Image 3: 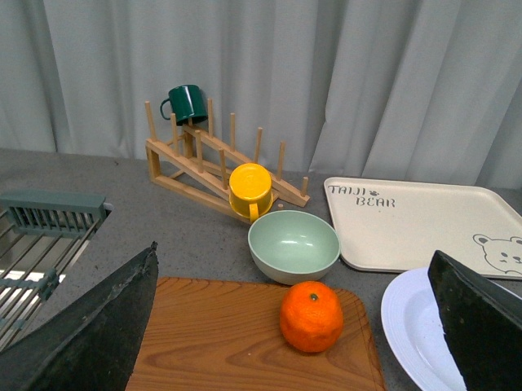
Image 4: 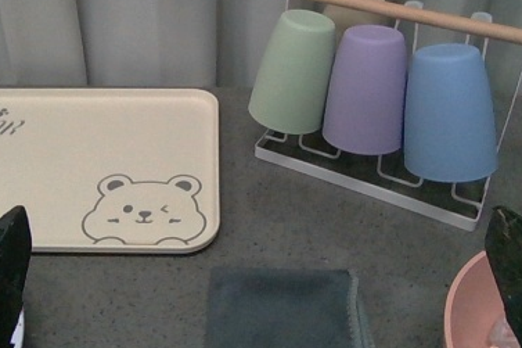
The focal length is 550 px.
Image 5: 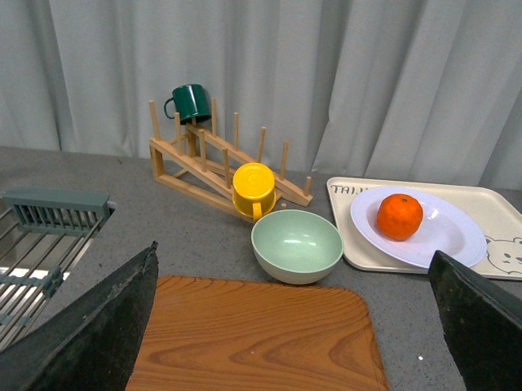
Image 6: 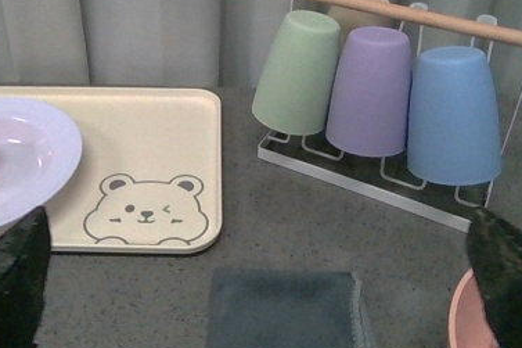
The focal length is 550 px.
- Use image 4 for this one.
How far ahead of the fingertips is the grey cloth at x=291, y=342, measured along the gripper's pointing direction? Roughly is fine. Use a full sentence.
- In the gripper's forward direction, the gap from the tips to the grey cloth at x=291, y=342 measures 18 cm.
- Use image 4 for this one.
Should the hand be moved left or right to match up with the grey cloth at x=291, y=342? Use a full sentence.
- Relative to the end effector, the grey cloth at x=291, y=342 falls on the right.
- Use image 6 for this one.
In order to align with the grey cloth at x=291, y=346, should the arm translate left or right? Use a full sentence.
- To line up with the grey cloth at x=291, y=346, the gripper must shift right.
